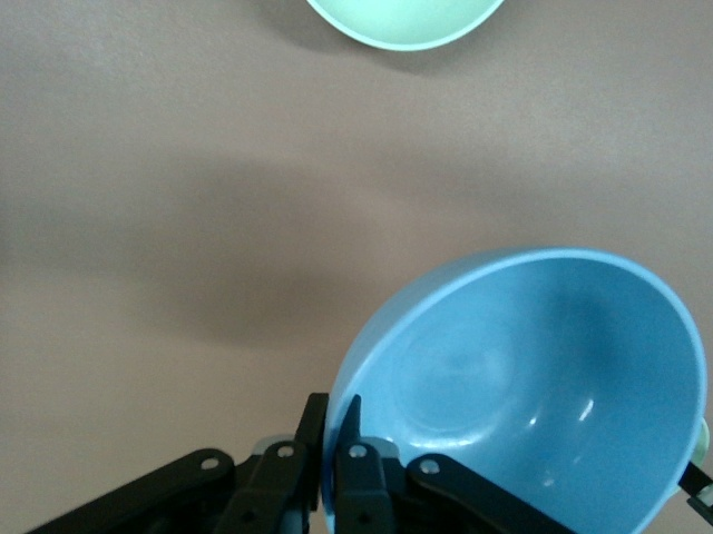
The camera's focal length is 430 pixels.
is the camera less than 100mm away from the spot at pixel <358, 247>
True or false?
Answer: false
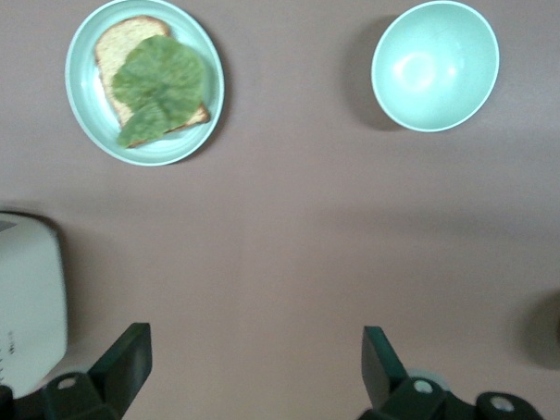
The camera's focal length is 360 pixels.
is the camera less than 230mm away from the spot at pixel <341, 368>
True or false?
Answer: false
